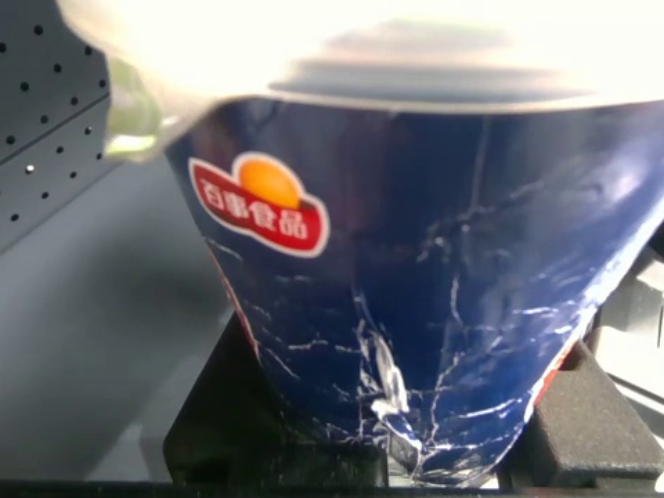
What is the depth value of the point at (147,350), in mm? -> About 283 mm from the camera.
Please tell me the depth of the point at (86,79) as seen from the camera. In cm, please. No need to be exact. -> Its depth is about 32 cm.
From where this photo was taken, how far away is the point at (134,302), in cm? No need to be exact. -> Estimated at 30 cm.
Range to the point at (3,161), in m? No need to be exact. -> The point at (3,161) sits about 0.30 m away.
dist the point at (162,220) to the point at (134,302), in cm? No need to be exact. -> About 7 cm, straight-line.
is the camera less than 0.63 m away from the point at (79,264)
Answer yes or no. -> Yes.
